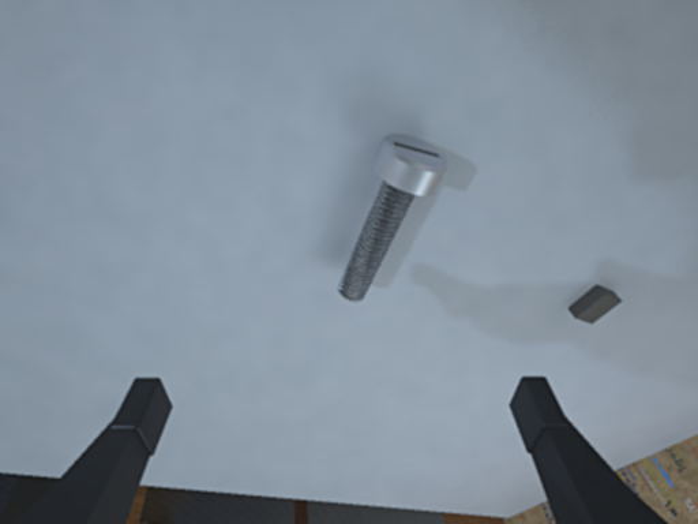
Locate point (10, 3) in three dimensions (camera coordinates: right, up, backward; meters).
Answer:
(-0.133, 0.101, -0.152)

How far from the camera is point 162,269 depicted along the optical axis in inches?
9.77

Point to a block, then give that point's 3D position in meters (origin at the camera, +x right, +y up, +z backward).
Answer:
(595, 304), at (0.202, -0.035, -0.318)

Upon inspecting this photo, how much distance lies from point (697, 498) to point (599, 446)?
0.165 m

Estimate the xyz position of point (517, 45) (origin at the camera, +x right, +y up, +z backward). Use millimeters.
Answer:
(82, 105, -188)

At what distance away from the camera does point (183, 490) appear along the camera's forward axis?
2098 mm

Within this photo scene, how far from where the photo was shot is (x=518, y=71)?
19.6 centimetres

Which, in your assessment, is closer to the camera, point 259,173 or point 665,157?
point 259,173

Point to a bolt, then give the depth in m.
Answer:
(391, 205), 0.207 m

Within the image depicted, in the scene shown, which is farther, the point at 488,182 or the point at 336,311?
the point at 336,311

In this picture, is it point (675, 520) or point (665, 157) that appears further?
point (675, 520)

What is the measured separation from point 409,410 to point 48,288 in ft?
1.125

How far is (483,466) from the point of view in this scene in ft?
1.862

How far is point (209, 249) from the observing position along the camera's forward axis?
24.3 cm

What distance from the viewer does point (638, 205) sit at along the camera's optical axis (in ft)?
0.881

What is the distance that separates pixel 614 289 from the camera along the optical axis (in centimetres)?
32.9

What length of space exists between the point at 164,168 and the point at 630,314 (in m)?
0.401

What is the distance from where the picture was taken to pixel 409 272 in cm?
28.1

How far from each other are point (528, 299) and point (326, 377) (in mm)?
189
